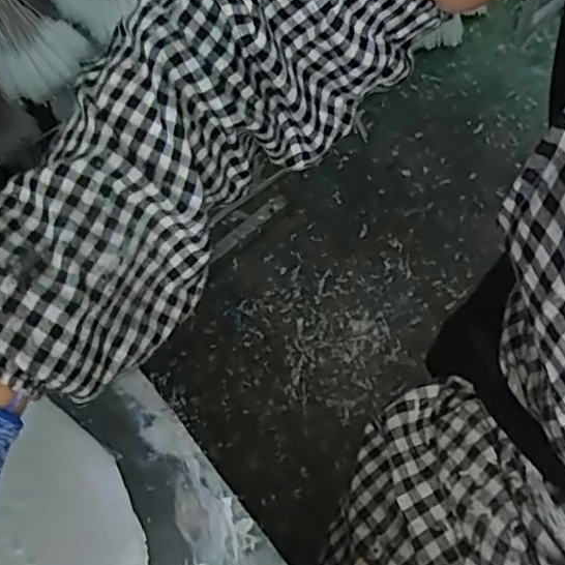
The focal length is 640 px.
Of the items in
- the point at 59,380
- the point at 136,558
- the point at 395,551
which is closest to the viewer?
the point at 59,380

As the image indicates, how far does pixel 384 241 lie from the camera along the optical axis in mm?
1263

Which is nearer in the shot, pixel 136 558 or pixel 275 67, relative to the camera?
pixel 275 67

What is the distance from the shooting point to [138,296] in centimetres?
30.4

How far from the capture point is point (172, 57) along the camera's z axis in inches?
11.12

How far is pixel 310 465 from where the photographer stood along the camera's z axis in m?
1.052

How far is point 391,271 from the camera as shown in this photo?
48.17 inches

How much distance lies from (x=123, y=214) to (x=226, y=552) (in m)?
0.188

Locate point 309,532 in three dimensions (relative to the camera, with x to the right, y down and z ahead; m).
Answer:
(0.042, 0.383, 0.992)

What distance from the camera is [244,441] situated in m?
1.061

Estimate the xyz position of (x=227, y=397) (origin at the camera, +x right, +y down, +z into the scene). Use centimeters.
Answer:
(-9.6, 19.9, 110.9)

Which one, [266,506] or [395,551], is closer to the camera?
[395,551]

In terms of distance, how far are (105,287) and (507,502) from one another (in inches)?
10.28

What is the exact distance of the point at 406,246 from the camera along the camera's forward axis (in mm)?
1255

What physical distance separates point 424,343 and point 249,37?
92.9cm

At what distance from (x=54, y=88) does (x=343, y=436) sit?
692mm

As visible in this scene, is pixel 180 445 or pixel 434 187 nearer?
pixel 180 445

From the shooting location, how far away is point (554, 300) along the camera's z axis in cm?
26.8

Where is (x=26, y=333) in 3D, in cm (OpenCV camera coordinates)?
(-10.1, 2.0, 25.1)

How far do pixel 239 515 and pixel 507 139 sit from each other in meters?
1.198

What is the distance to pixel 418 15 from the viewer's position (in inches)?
11.55

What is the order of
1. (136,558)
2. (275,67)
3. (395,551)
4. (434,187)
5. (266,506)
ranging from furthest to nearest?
(434,187)
(266,506)
(395,551)
(136,558)
(275,67)

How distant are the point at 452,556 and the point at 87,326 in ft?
0.878
